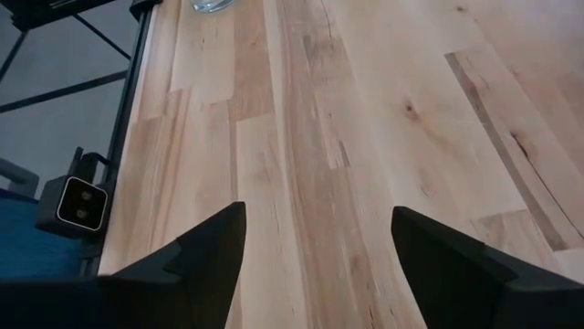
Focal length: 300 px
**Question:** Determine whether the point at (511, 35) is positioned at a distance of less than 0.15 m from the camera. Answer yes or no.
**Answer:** No.

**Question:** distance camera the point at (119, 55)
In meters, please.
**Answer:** 1.890 m.

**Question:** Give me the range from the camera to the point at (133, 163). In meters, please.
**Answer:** 0.327 m.

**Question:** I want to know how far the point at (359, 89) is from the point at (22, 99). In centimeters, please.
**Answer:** 250.1 cm.

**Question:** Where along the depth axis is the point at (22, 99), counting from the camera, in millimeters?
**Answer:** 1934 mm.

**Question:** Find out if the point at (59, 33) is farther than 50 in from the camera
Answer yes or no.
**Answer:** Yes.

